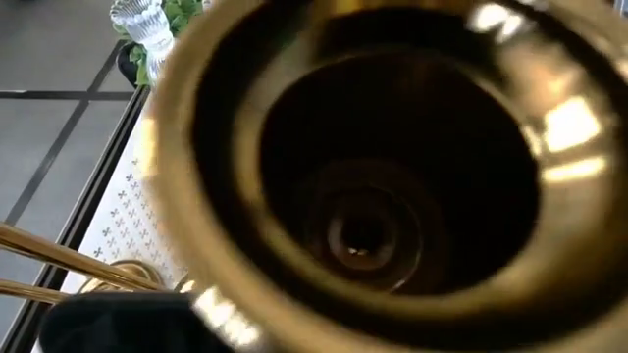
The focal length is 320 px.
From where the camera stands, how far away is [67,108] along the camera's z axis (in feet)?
6.56

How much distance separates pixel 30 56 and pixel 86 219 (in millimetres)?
2808

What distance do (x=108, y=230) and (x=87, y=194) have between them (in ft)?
0.86

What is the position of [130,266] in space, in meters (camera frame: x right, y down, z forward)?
(-0.135, 0.064, 0.230)

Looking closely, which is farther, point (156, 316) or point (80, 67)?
point (80, 67)

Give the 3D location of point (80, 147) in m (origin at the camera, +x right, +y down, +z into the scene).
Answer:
(-1.356, -0.183, 1.813)

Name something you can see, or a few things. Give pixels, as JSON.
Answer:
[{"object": "brass holder", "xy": [373, 186]}]

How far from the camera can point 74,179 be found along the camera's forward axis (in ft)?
5.56

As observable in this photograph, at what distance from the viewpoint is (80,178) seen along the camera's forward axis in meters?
1.69

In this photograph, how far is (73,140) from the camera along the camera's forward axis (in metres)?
1.85

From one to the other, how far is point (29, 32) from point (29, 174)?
1517 millimetres

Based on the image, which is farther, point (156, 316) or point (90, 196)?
point (90, 196)

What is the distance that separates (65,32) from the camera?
243.9 cm

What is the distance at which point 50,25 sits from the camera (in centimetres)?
251.6

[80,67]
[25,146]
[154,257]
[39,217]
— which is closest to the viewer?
[154,257]

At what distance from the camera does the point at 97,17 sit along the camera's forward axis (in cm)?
248.0

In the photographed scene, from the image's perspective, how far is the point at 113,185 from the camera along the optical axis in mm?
273

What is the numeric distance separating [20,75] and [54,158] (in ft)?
3.23
